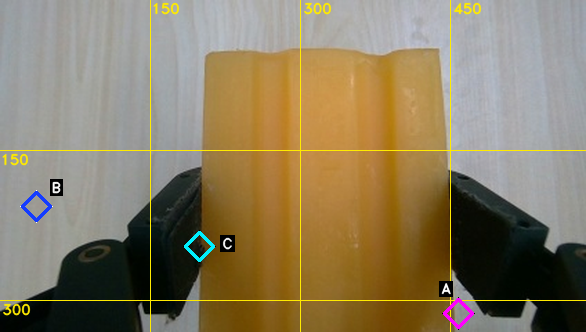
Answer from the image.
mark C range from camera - 8cm
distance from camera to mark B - 20cm
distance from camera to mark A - 18cm
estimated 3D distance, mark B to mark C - 19cm
